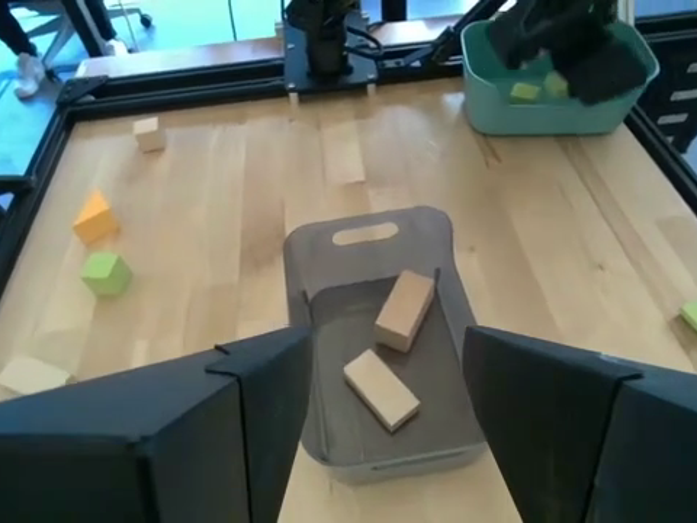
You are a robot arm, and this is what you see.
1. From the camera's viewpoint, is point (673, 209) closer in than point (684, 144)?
Yes.
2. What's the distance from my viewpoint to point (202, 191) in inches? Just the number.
22.0
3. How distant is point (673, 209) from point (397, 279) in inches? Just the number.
11.9
